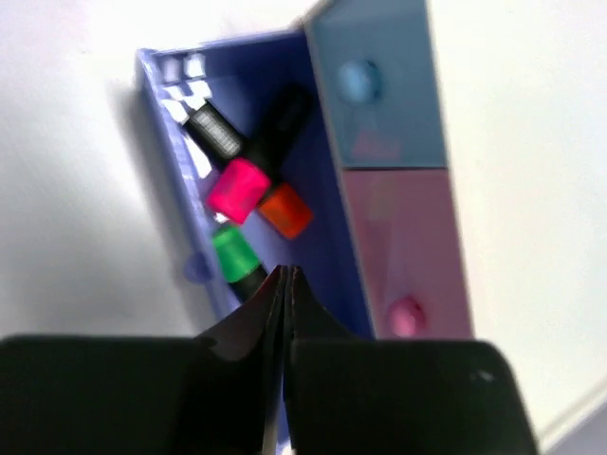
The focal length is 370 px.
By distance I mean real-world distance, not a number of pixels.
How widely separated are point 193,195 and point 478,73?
12.8cm

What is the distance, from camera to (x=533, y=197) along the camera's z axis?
0.151 meters

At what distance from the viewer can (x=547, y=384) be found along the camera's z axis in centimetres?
17.5

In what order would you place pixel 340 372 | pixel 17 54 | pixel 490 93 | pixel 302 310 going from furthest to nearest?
pixel 17 54 > pixel 490 93 > pixel 302 310 > pixel 340 372

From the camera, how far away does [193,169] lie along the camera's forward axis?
244 mm

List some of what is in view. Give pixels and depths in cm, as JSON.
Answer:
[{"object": "pulled-out blue drawer", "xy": [162, 124], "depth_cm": 17.0}, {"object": "pink knob", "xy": [405, 316], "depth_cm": 18.1}]

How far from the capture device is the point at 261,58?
215mm

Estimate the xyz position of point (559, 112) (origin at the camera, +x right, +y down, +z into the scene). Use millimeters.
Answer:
(105, -50, 151)

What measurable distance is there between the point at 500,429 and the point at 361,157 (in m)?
0.160

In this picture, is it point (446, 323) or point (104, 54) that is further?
point (104, 54)

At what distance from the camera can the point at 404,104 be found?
0.142 metres

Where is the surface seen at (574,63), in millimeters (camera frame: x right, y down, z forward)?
(111, -70, 151)

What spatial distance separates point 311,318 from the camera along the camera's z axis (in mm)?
91

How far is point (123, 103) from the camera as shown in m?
0.222

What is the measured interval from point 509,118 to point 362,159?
0.211ft

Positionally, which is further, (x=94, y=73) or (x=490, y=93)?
(x=94, y=73)

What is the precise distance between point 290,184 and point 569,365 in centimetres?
19.6

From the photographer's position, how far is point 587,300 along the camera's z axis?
180 millimetres
